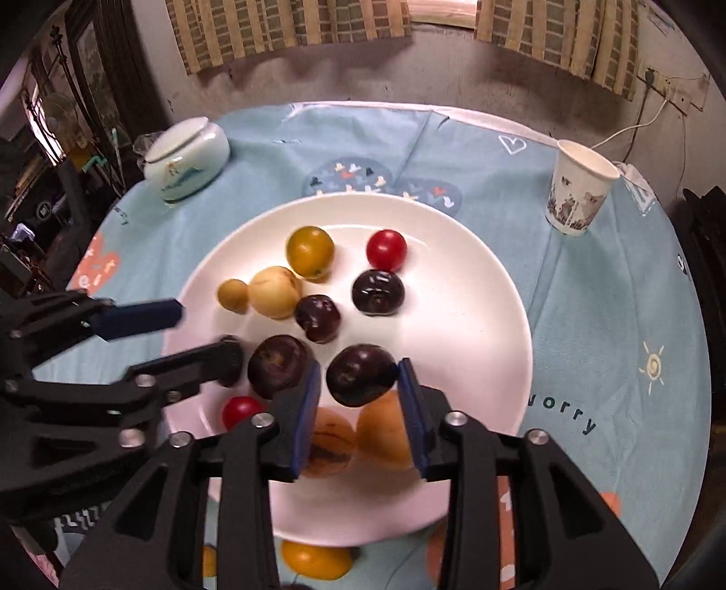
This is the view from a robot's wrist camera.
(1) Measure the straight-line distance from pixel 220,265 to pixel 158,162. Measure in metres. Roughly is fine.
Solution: 0.22 m
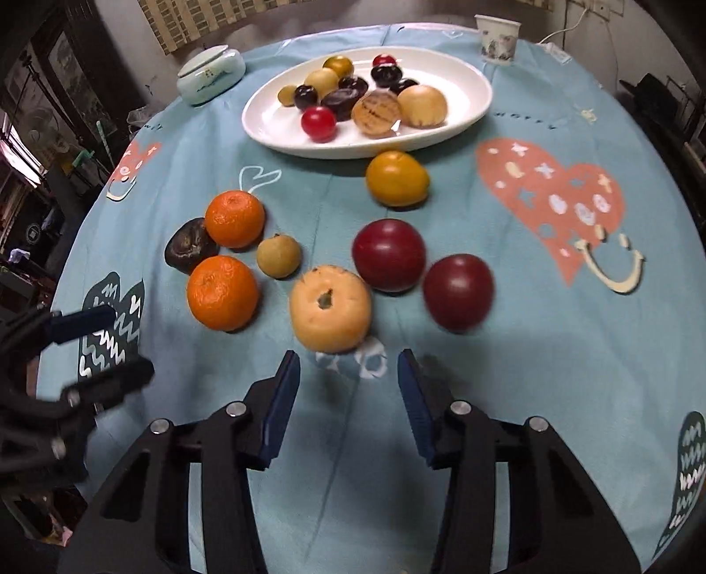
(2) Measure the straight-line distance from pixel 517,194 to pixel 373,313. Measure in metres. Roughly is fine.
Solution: 0.14 m
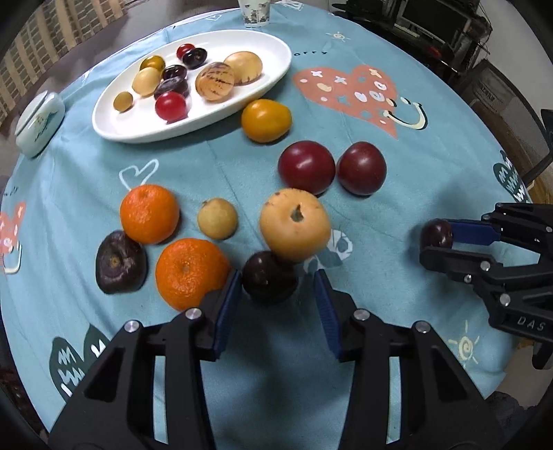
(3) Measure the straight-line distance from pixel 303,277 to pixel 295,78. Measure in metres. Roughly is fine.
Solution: 0.22 m
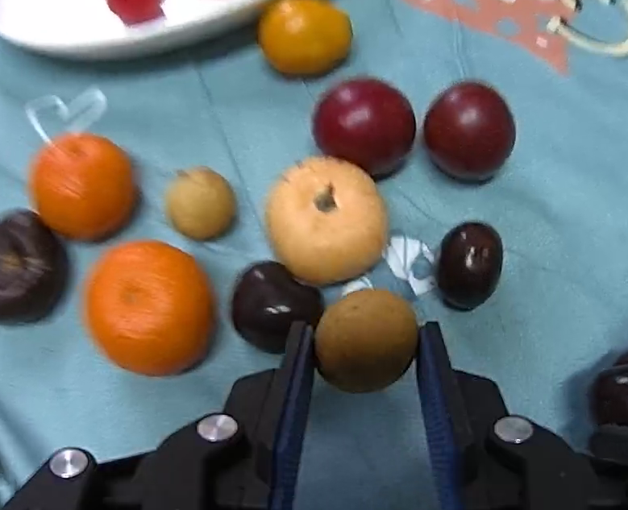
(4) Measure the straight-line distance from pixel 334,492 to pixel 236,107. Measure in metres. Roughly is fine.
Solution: 0.16 m
